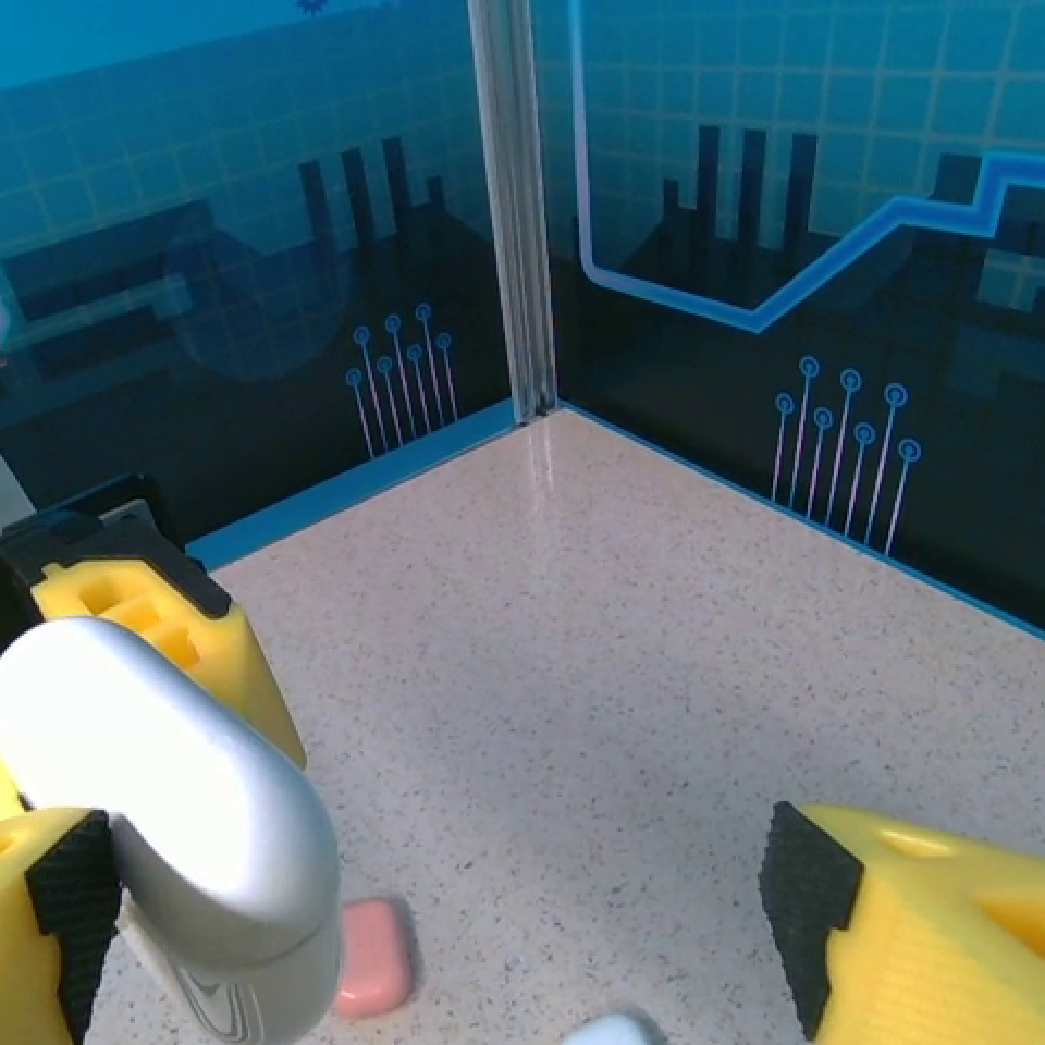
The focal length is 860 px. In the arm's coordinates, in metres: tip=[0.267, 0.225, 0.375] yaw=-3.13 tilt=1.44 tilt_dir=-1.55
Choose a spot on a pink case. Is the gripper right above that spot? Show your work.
Pink case: pixel (373, 959)
Spot straight below the gripper: below the picture
Offset right in the picture ≈ -0.078 m
Offset up in the picture ≈ 0.185 m
Picture right, in the arm's axes = (cos(yaw), sin(yaw)) = (cos(-3.13), sin(-3.13)) = (-1.000, -0.012)
Picture up, in the arm's axes = (-sin(yaw), cos(yaw)) = (0.012, -1.000)
Move = offset right × picture right + offset up × picture up = -0.078 × (-1.000, -0.012) + 0.185 × (0.012, -1.000) = (0.080, -0.184) m
Goal = tip + move = (0.267, 0.225) + (0.080, -0.184) = (0.347, 0.041) m
Distance to move = √(0.080² + (-0.184)²) = 0.201 m
Lined up (within 0.02 m)? 0.201 ≥ 0.02, so no
